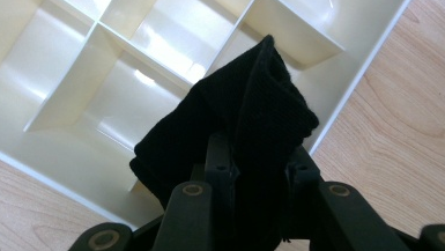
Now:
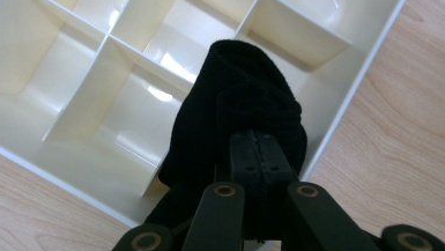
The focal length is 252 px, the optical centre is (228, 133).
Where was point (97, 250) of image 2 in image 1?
hidden
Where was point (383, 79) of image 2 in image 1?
[378, 78]
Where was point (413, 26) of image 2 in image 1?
[409, 26]
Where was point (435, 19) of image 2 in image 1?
[429, 20]
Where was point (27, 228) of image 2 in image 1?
[22, 220]
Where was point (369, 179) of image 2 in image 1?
[358, 173]
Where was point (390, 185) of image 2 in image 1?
[376, 178]
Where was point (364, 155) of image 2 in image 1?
[356, 150]
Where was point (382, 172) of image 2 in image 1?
[370, 166]
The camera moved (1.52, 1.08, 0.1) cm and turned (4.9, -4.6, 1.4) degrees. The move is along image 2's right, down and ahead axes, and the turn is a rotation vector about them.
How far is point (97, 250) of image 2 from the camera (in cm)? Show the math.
Same point in image 1: hidden, so can't triangulate
Depth by eye ~ 17.3 cm
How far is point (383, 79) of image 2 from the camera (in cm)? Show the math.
Same point in image 1: (378, 78)
Lens distortion: small
With the camera's turn undone = (378, 78) rotated by (-4.9, 4.6, -1.4) degrees = (403, 94)
Parallax in x = 403 - 383 = 20 px
Pixels from centre = 403 - 228 = 175 px
Depth = (focal length * move right - pixels from centre * move ahead) / parallax = (252 * 1.52 - 175 * 0.1) / 20 = (383.04 - 17.5) / 20 = 365.54 / 20 = 18.3 cm
